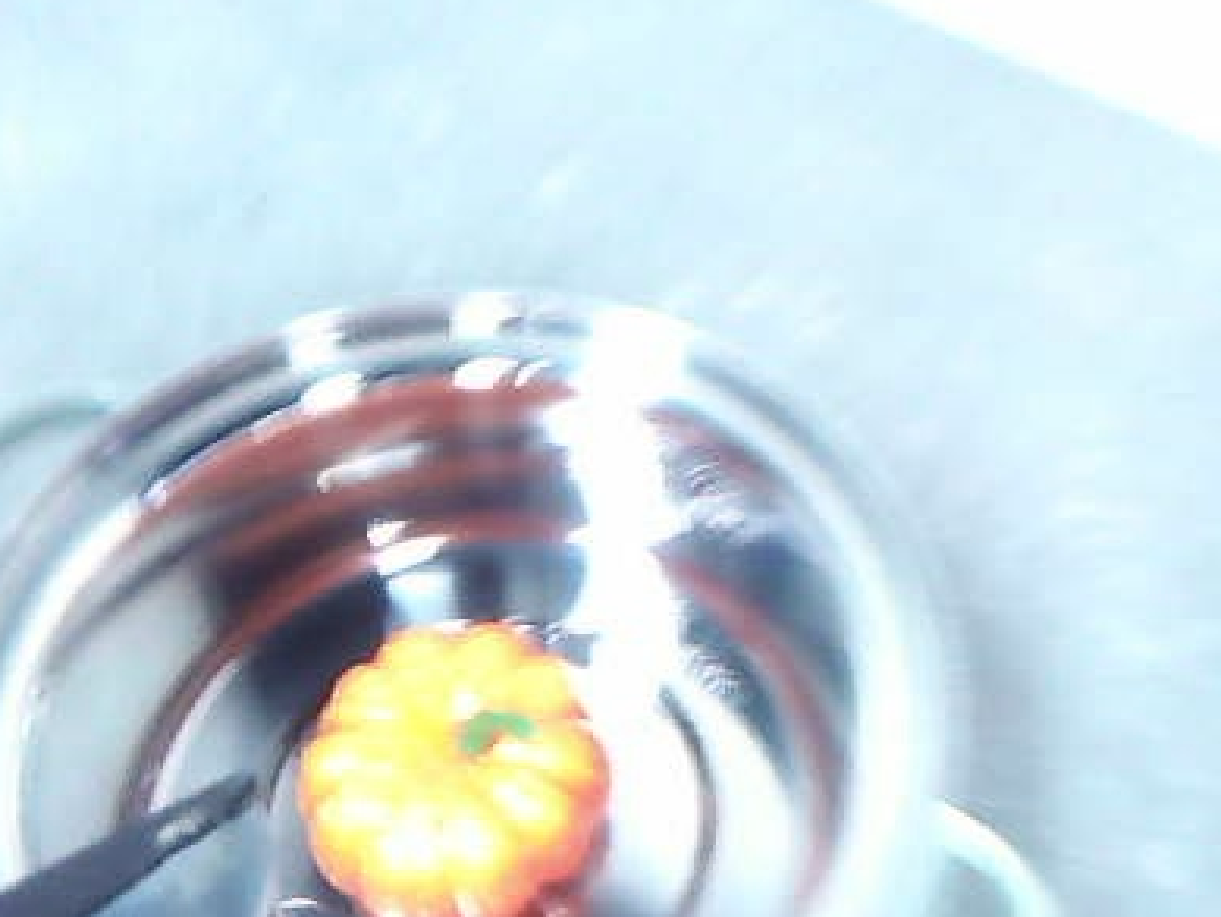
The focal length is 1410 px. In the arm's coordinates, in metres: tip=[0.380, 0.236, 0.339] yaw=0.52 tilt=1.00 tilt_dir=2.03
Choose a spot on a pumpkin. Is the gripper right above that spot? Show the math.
Pumpkin: at (453, 774)
Where the gripper would land: below the picture
Gap right in the picture ≈ -0.057 m
Gap up in the picture ≈ 0.102 m
Picture right, in the arm's axes = (cos(yaw), sin(yaw)) = (cos(0.52), sin(0.52)) = (0.868, 0.497)
Picture up, in the arm's axes = (-sin(yaw), cos(yaw)) = (-0.497, 0.868)
Move = gap right × picture right + gap up × picture up = -0.057 × (0.868, 0.497) + 0.102 × (-0.497, 0.868) = (-0.100, 0.060) m
New position = tip + move = (0.380, 0.236) + (-0.100, 0.060) = (0.280, 0.296) m
Length of the move = √((-0.100)² + 0.060²) = 0.117 m
Lined up (within 0.02 m)? 0.117 ≥ 0.02, so no
